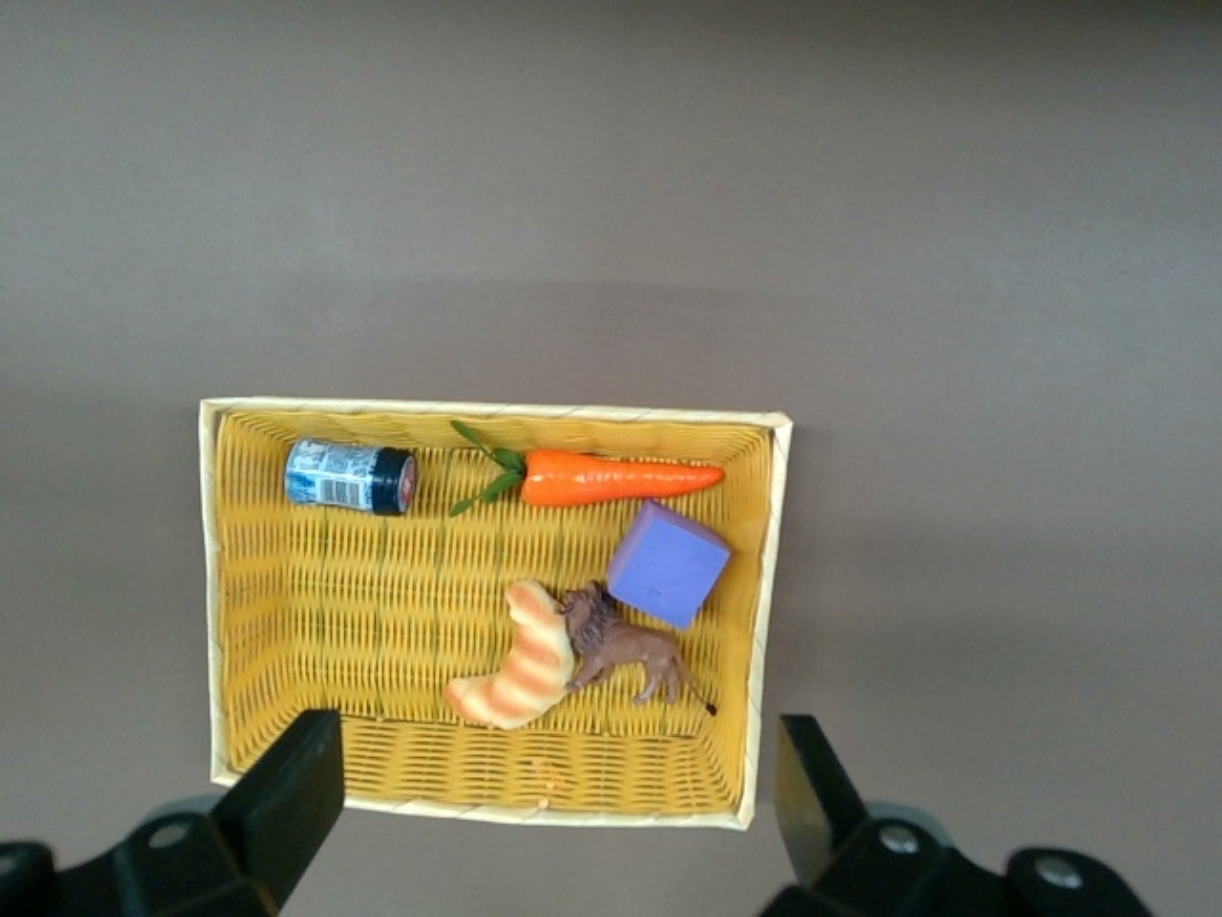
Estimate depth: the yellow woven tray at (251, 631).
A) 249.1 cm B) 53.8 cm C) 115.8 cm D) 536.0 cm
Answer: B
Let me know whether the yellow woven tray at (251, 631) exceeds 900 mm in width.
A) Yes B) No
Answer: B
